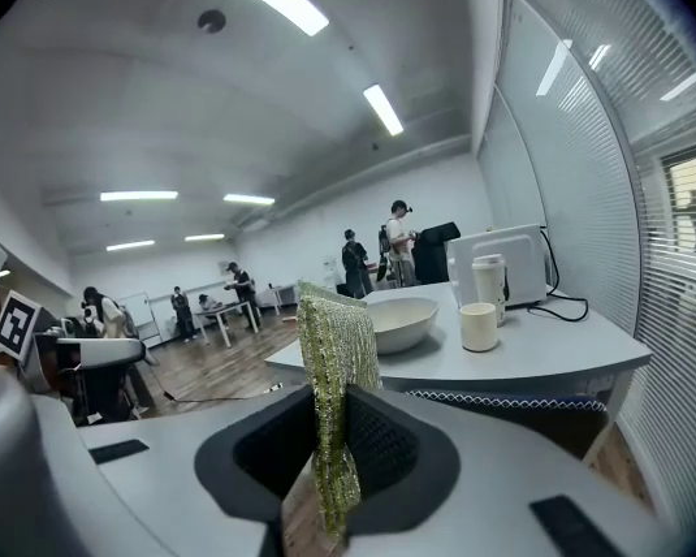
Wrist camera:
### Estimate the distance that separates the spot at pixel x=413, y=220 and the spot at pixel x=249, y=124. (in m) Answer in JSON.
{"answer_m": 3.54}

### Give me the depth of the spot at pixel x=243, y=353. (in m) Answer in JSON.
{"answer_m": 2.89}

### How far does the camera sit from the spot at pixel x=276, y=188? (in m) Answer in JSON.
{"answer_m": 4.80}

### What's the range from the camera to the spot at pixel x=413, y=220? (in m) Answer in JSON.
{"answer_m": 4.03}

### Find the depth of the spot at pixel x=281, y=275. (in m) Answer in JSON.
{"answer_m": 5.76}

